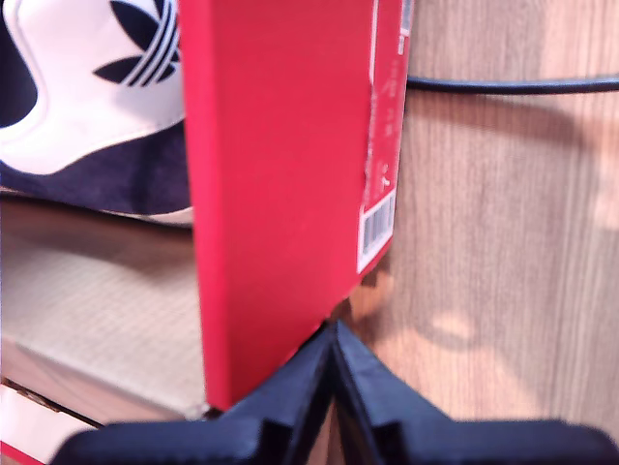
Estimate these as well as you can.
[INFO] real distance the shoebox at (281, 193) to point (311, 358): 4.1 centimeters
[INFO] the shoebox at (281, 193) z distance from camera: 8.8 centimeters
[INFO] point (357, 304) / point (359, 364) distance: 10.7 centimeters
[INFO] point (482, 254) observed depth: 17.4 centimeters
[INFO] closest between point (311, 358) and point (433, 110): Point (311, 358)
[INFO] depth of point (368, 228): 14.2 centimeters
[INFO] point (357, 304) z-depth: 20.7 centimeters
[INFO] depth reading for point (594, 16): 13.6 centimeters
